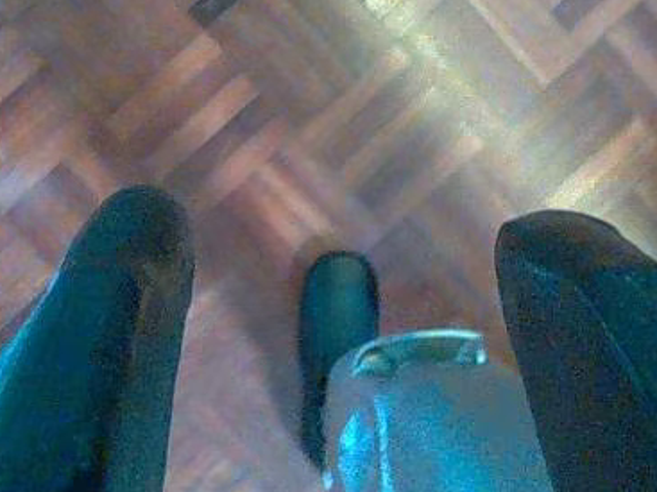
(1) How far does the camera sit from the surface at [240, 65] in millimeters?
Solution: It's 640mm away.
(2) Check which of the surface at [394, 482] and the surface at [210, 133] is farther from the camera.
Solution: The surface at [210, 133], it's more distant.
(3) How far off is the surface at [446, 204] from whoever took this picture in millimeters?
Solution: Estimated at 663mm.
